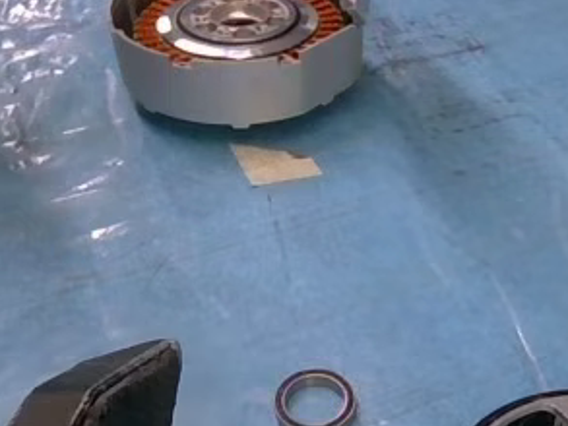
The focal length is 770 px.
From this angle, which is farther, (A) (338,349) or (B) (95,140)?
(B) (95,140)

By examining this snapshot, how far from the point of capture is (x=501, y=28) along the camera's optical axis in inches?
14.06

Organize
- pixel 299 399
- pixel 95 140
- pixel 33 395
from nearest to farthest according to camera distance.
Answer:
1. pixel 33 395
2. pixel 299 399
3. pixel 95 140

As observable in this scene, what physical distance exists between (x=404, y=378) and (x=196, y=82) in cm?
12.8

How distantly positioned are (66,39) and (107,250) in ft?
0.51

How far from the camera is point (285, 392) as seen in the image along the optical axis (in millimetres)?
190

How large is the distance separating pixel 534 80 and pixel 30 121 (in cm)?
20.3

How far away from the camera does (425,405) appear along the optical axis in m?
0.19

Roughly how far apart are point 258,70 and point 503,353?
0.13m

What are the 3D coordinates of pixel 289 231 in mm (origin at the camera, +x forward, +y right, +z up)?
(246, 2, -6)

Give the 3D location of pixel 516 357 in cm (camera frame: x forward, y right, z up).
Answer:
(20.0, 6.3, -3.9)

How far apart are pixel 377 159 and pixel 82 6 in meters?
0.19

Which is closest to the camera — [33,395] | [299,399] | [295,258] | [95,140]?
[33,395]

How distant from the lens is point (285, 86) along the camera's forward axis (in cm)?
26.9

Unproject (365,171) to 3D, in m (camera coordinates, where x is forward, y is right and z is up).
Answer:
(0.270, 0.029, 0.014)

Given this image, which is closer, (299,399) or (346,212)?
(299,399)

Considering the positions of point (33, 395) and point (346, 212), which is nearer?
point (33, 395)

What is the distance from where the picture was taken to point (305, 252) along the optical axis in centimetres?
23.7

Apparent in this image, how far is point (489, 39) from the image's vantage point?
0.35 meters

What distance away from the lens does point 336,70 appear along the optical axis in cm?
27.8

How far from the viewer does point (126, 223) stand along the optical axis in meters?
0.25

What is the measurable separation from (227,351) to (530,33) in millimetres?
229

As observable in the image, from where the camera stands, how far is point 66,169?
0.920 feet
